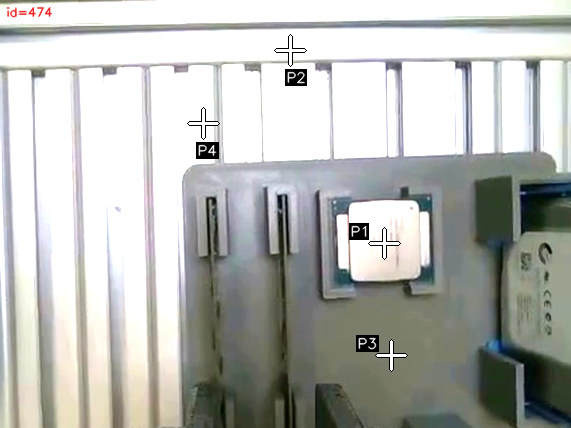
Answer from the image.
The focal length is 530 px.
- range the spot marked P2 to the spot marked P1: 121 mm
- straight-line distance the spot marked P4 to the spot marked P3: 167 mm
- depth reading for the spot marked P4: 301 mm
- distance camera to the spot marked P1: 286 mm
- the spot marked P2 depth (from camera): 307 mm
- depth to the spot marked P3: 298 mm
